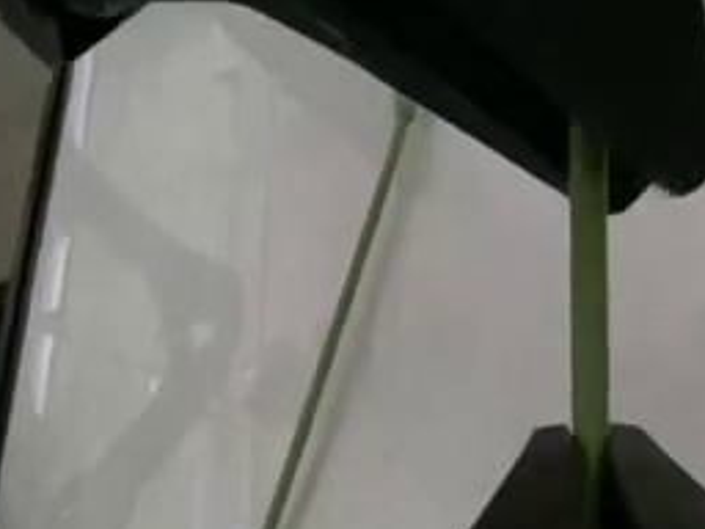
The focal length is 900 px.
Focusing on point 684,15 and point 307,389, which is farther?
point 307,389

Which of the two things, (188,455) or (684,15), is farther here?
(188,455)

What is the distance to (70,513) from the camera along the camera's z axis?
1.170 feet

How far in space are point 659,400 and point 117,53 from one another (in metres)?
0.344

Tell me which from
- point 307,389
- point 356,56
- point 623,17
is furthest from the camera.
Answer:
point 307,389

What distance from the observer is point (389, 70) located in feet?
0.380

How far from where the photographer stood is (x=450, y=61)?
0.109 meters

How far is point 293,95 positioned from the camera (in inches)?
15.10

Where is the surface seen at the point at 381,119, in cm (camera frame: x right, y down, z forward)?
(1.3, -5.5, 34.7)

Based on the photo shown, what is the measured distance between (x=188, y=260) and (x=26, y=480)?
0.110 metres

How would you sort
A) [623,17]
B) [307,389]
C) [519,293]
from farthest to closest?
1. [307,389]
2. [519,293]
3. [623,17]

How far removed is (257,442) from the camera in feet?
1.041

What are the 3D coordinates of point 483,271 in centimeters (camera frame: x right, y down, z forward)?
(4.4, 0.2, 29.1)

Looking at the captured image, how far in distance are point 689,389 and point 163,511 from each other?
0.638 feet

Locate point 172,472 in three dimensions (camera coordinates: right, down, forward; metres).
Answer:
(-0.064, 0.076, 0.335)

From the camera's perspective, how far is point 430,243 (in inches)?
12.15

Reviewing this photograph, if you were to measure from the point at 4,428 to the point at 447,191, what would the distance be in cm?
22.2

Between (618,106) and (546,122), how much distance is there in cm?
1.6

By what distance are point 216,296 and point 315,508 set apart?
104mm

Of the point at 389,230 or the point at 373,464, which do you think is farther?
the point at 389,230

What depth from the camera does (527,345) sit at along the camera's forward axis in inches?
10.61

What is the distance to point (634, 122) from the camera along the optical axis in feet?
0.310

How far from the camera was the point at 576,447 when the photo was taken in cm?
9.3
